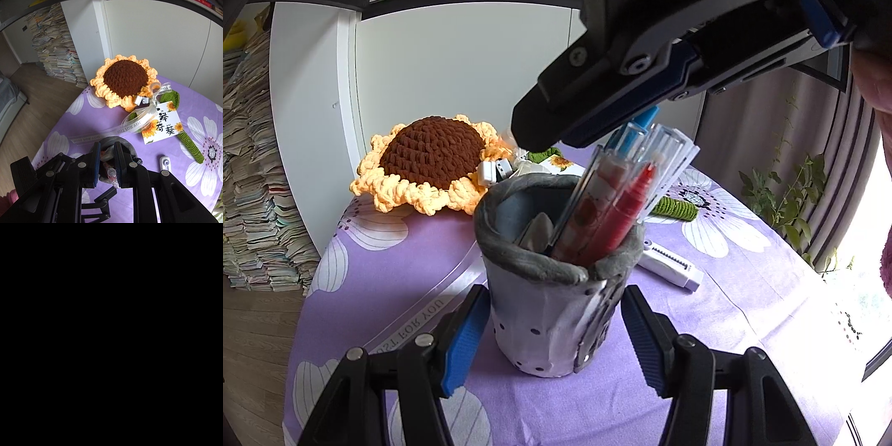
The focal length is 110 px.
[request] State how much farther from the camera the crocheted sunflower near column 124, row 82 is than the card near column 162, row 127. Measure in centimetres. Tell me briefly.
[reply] Roughly 3.7 cm.
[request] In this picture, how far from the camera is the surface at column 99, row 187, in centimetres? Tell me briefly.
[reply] Somewhere near 19.6 cm.
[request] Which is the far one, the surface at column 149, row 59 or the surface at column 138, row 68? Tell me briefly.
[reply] The surface at column 149, row 59 lies farther out.
